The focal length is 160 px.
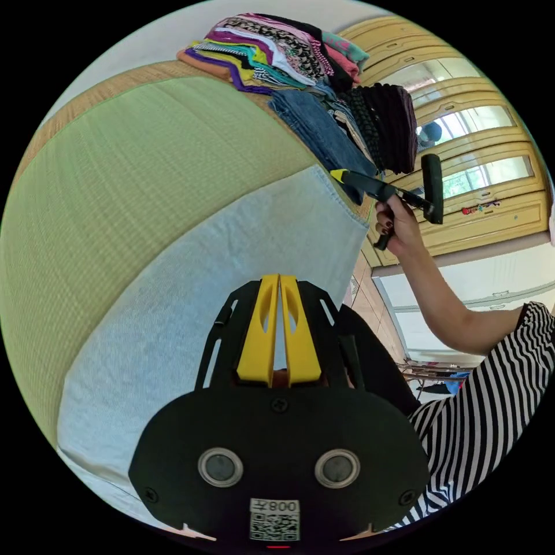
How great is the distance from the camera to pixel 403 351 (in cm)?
262.3

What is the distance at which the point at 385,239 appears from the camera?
0.26 meters

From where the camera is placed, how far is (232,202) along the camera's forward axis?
0.724ft

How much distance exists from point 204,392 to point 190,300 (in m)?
0.14

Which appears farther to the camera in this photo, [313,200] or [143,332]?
[313,200]

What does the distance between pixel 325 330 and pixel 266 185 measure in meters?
0.27

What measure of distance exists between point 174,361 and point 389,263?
1870mm

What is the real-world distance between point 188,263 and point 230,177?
6.30 inches

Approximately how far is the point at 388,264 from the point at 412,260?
1.56 metres

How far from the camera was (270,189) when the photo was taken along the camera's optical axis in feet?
0.83

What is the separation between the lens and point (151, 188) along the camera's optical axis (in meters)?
0.15

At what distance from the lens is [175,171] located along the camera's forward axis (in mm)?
175

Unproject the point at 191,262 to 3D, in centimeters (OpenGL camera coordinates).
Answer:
(-10.4, 2.5, -17.2)

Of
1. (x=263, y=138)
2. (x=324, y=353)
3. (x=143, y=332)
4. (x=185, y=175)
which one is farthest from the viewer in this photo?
(x=263, y=138)

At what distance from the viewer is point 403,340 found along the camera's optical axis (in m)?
2.31

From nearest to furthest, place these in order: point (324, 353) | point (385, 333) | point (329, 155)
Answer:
point (324, 353), point (329, 155), point (385, 333)

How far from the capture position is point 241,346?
0.07 m

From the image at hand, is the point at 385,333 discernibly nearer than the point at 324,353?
No

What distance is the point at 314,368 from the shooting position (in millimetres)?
64

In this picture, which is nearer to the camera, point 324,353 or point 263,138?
point 324,353

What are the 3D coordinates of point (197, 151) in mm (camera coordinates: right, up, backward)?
(-138, 218, -194)

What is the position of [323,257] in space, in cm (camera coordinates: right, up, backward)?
(7.8, 4.8, -28.9)

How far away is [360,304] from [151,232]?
171.8cm
